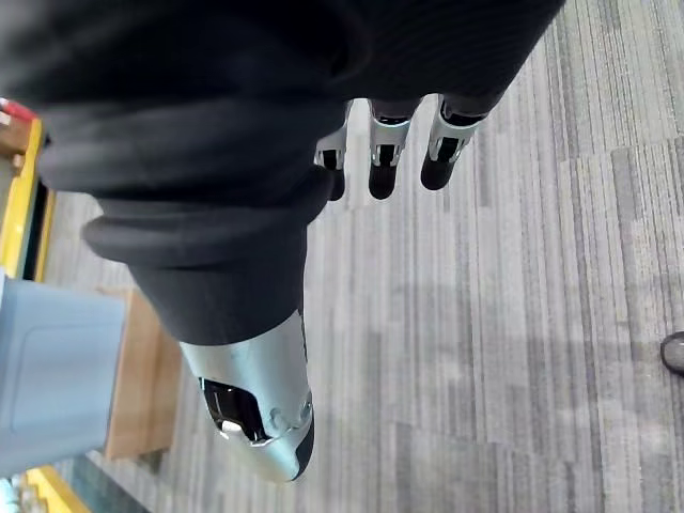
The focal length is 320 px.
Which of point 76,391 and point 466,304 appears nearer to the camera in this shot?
point 466,304

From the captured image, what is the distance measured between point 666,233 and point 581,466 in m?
0.35

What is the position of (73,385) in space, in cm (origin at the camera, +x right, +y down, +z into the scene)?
(-78.3, 35.7, 95.6)

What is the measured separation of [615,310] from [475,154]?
348 mm

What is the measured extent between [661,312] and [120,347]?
133.1 cm

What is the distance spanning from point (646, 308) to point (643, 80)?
13.65 inches

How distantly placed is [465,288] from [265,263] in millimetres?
588

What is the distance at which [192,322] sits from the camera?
0.210 ft

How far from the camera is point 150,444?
1.10 meters

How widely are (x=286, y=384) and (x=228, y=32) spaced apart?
0.07 meters

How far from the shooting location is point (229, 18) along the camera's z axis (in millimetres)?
41

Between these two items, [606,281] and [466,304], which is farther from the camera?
[466,304]

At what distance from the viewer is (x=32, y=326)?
34.61 inches

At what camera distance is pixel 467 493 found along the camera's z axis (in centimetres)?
53.7

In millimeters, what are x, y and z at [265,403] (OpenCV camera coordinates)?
(-17, 33, 78)

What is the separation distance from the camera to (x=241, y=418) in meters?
0.08

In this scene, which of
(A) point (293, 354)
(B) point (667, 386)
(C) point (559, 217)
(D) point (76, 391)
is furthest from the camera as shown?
(D) point (76, 391)

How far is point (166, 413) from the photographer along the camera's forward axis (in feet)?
3.79

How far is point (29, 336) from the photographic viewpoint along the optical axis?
2.866 ft

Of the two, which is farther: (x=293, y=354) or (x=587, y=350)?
(x=587, y=350)

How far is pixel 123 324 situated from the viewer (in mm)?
1076

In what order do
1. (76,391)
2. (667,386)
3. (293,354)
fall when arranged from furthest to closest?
(76,391) → (667,386) → (293,354)

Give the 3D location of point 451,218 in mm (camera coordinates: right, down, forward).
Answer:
(229, -94, 627)
